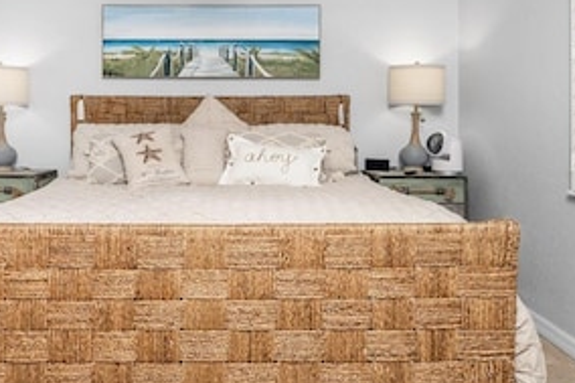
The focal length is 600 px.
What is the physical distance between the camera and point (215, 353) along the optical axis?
6.19 feet

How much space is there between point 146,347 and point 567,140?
2355 mm

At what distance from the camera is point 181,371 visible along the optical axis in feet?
6.18

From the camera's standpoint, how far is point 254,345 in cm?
189

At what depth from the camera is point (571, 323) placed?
3.24 meters

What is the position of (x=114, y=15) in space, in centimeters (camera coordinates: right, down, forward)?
(-127, -129, 421)

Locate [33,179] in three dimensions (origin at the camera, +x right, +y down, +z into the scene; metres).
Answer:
(-1.70, -0.08, 3.90)

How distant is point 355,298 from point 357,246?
159 millimetres

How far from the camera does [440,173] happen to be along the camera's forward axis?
418 centimetres

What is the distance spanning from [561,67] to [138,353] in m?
2.51

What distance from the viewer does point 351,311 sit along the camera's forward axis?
6.24 ft

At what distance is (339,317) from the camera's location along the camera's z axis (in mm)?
1903

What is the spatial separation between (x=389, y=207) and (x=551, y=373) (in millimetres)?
1110

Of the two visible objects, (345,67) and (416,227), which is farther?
(345,67)

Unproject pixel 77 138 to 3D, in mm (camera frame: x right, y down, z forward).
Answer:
(-1391, -350, 3869)

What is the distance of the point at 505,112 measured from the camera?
3838mm

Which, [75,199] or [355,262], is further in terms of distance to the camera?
[75,199]

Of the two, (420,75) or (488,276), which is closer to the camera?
(488,276)

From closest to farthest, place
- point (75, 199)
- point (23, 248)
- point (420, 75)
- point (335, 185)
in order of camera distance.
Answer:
point (23, 248) < point (75, 199) < point (335, 185) < point (420, 75)

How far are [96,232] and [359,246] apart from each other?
79cm

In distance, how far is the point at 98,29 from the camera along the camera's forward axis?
4.24 m

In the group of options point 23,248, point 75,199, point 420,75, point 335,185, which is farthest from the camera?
point 420,75

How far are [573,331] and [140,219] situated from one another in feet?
7.28
